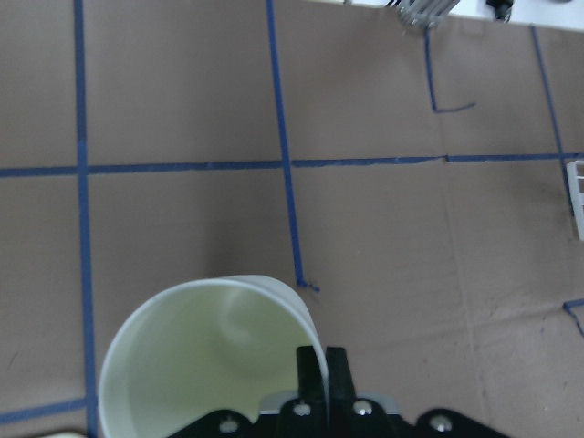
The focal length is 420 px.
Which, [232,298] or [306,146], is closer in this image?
[232,298]

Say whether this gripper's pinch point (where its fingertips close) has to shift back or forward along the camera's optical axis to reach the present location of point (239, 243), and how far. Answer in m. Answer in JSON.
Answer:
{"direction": "forward", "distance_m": 0.352}

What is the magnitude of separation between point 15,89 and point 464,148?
600 mm

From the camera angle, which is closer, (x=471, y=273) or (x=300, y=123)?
(x=300, y=123)

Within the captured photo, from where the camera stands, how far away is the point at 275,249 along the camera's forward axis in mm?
524

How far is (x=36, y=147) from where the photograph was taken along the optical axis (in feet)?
1.52

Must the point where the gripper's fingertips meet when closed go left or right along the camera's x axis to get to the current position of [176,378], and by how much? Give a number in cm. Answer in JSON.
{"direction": "left", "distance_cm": 6.5}

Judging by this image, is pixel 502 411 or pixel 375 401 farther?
pixel 502 411

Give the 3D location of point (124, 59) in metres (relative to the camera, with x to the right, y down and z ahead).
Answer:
(-0.205, -0.195, 0.511)

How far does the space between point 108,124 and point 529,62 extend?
68.8 centimetres

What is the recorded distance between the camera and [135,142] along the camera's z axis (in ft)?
1.63

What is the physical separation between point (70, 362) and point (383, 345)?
1.189 feet

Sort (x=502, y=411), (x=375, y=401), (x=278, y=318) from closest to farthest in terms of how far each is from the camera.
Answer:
(x=375, y=401)
(x=278, y=318)
(x=502, y=411)

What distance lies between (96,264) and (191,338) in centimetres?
30.7

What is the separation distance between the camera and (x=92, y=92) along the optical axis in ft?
1.61

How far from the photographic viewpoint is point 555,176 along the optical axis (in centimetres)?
70.0

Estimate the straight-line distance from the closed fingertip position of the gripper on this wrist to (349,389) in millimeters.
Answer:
35

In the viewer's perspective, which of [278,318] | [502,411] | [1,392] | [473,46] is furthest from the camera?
[473,46]

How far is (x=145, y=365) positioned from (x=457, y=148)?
590 millimetres

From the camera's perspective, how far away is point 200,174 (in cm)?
51.3

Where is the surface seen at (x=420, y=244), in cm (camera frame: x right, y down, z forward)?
(17.6, 3.3, 59.1)

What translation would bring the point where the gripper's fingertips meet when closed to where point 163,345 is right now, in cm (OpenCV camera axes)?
(-7.0, -0.3, 2.5)

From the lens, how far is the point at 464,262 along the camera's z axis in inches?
23.99

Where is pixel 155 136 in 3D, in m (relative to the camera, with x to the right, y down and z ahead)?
(-0.165, -0.101, 0.505)

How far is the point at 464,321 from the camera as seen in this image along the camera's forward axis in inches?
23.25

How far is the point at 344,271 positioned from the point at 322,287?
38mm

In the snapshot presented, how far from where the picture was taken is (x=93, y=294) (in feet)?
1.48
